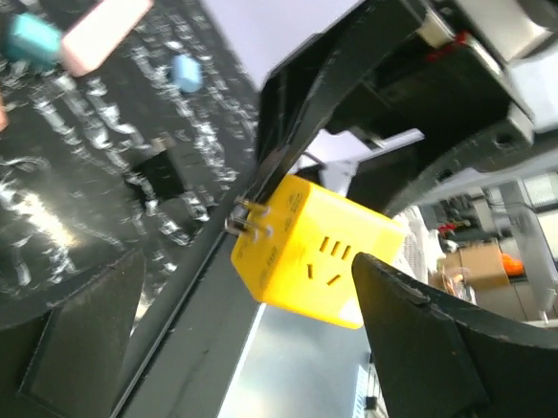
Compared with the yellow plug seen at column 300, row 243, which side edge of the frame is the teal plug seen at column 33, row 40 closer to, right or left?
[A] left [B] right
A
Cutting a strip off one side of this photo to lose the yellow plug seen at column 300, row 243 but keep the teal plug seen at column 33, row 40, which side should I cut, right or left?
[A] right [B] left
A
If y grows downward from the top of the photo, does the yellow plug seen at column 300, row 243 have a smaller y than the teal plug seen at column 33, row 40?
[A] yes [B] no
B
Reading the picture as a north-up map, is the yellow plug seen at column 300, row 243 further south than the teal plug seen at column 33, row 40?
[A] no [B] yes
B
